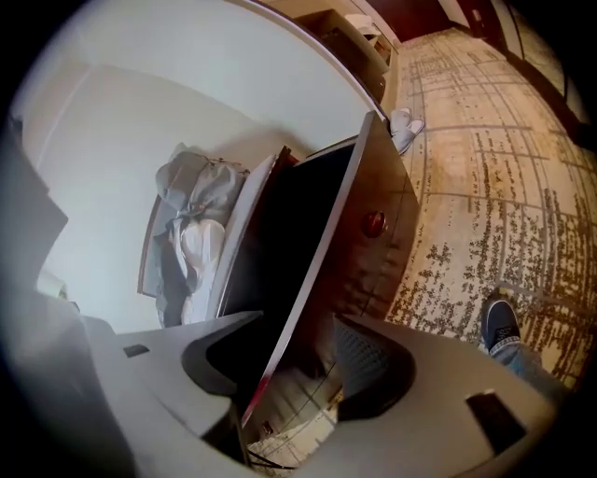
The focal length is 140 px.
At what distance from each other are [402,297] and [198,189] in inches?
32.95

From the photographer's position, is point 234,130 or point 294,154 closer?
point 234,130

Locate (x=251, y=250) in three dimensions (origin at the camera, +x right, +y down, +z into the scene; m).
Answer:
(-0.129, 0.023, 0.367)

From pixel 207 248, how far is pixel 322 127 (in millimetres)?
883

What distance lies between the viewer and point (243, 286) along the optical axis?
1.223 ft

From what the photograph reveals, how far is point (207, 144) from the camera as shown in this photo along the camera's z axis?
68.1cm

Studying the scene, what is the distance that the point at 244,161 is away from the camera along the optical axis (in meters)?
0.840

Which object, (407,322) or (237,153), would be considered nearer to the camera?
(407,322)

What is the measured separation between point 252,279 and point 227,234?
18.7 cm

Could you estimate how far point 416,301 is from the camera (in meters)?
0.339

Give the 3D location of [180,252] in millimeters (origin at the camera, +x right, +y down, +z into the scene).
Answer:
(-437, 38, 427)

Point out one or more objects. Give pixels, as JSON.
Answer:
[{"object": "round knob", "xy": [374, 223]}]

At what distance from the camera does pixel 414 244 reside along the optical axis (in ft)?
1.304

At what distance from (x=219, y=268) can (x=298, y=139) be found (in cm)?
97.7

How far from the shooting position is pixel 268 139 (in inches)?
34.71

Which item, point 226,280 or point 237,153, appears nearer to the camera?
point 226,280

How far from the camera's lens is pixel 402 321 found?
34.7 centimetres

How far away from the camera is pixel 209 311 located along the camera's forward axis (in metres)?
0.388
